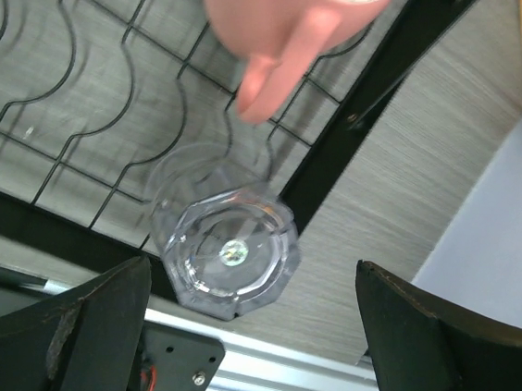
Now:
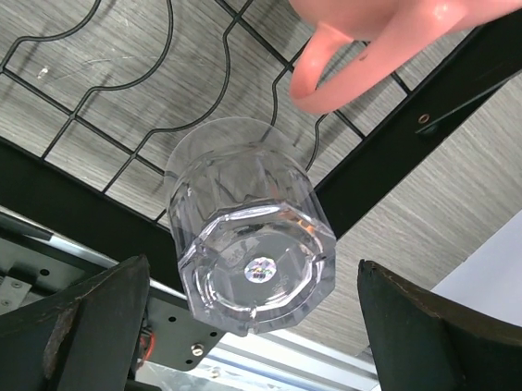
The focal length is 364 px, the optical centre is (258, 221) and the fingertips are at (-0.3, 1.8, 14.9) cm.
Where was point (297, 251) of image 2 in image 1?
[261, 231]
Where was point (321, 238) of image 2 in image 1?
[279, 215]
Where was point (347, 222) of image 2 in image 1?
[306, 217]
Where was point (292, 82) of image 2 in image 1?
[237, 105]
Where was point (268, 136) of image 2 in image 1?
[227, 155]
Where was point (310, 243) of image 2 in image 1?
[271, 222]
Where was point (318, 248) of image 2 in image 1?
[279, 225]
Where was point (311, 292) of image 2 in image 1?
[281, 268]
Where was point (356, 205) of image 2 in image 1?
[312, 200]
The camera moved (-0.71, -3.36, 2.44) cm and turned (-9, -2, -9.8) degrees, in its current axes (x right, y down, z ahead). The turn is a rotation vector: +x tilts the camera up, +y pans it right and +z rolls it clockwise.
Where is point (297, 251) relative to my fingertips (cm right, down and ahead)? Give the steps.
Same point in image 1: (261, 231)
Lens distortion: small
Corrected for the turn = (261, 231) rotated by (9, 2, 9.8) degrees = (277, 175)
Parallax in y = 175 − 251 = -76 px
Pixels from centre = 175 − 221 = -46 px
Depth = (focal length × move down − pixels from centre × move ahead) / parallax = (364 × (-3.36) − (-46) × 2.44) / (-76) = (-1223.04 − (-112.24)) / (-76) = -1110.8 / (-76) = 14.6 cm
Right of the camera = (x − centre x) × depth / focal length = (297 − 258) × 14.6 / 364 = 1.6 cm
Down from the camera = (y − centre y) × depth / focal length = (251 − 221) × 14.6 / 364 = 1.2 cm
Offset = (right, down, depth) − fingertips = (1.6, 1.2, 14.6) − (-0.3, 1.8, 14.9) = (1.9, -0.6, -0.3) cm
Between the fingers? yes
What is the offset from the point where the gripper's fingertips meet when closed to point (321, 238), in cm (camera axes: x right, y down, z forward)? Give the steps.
Same point in image 1: (279, 215)
Lens distortion: small
Corrected for the turn = (279, 215) rotated by (9, 2, 9.8) degrees = (298, 162)
Parallax in y = 162 − 238 = -76 px
Pixels from centre = 162 − 221 = -59 px
Depth = (focal length × move down − pixels from centre × move ahead) / parallax = (364 × (-3.36) − (-59) × 2.44) / (-76) = (-1223.04 − (-143.96)) / (-76) = -1079.08 / (-76) = 14.2 cm
Right of the camera = (x − centre x) × depth / focal length = (321 − 258) × 14.2 / 364 = 2.5 cm
Down from the camera = (y − centre y) × depth / focal length = (238 − 221) × 14.2 / 364 = 0.7 cm
Offset = (right, down, depth) − fingertips = (2.5, 0.7, 14.2) − (-0.3, 1.8, 14.9) = (2.8, -1.1, -0.7) cm
Between the fingers? maybe
